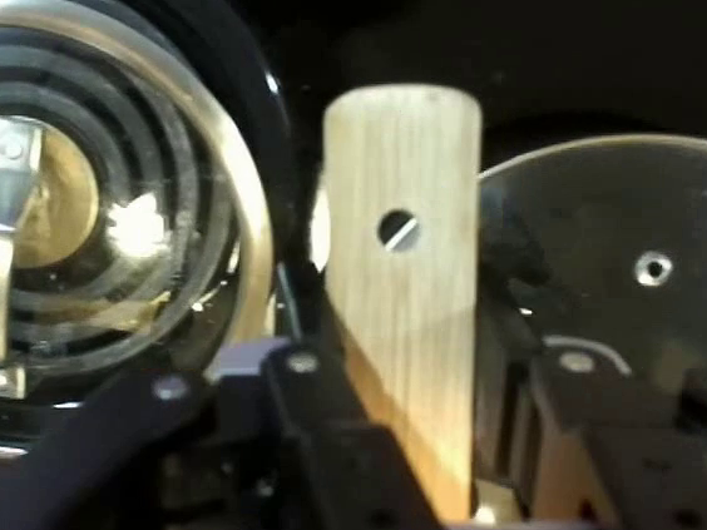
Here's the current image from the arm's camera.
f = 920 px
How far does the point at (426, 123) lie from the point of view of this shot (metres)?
0.153 m

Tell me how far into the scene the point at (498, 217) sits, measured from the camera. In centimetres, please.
30.6 cm

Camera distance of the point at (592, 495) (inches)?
4.3 in

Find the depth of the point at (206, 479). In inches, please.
4.7 in

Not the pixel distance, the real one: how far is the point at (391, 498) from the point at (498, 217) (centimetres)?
21.9 cm

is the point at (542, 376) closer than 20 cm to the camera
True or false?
True

